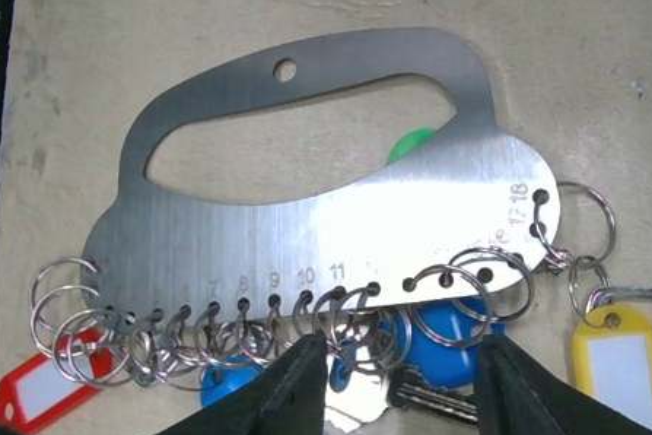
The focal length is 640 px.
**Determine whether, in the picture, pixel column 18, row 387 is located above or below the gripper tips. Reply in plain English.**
In the picture, pixel column 18, row 387 is below the gripper tips.

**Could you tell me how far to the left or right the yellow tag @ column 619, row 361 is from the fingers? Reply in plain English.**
53 mm right to line up with the yellow tag @ column 619, row 361.

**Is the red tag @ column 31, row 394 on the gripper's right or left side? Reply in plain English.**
The red tag @ column 31, row 394? left.

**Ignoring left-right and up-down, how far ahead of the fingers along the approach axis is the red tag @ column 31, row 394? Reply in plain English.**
15 mm or so.

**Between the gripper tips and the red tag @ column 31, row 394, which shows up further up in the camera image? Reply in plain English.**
The gripper tips are further up in the camera image.

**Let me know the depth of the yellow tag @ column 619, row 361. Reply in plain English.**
Around 156 mm.

